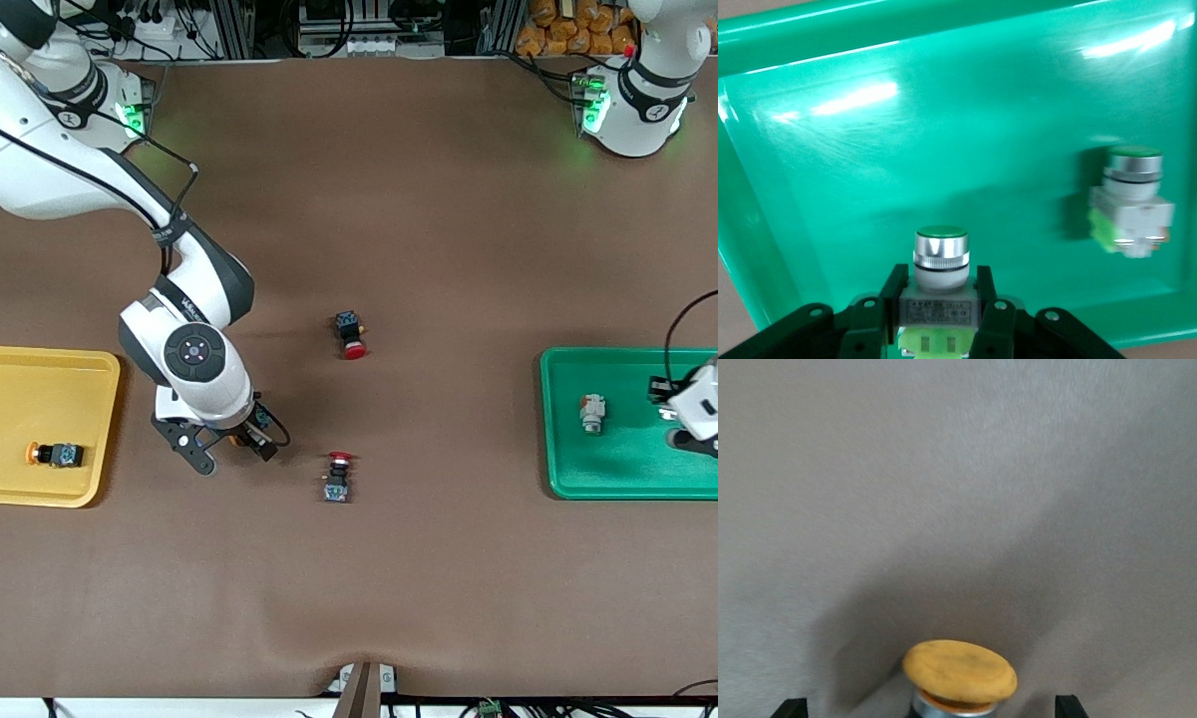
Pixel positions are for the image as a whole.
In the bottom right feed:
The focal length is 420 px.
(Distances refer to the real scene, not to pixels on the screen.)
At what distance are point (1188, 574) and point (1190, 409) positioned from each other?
6.2 cm

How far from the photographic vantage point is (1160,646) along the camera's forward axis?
0.521ft

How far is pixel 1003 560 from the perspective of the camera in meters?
0.157

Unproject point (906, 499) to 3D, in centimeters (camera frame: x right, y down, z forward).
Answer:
(-1.9, -1.5, 15.5)

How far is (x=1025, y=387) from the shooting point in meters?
0.154

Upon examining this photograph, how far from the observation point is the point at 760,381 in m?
0.153

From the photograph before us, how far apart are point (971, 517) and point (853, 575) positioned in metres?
0.049

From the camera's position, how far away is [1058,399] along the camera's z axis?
15.4 centimetres

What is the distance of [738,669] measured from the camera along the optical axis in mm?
158

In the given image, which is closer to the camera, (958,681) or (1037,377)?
(958,681)

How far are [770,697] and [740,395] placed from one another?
114mm

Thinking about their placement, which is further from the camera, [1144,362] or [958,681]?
[1144,362]

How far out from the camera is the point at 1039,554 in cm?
15.7

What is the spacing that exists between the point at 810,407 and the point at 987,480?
0.229 ft

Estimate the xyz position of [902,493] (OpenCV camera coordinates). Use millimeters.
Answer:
(-20, -16, 155)

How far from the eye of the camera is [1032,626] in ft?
0.519
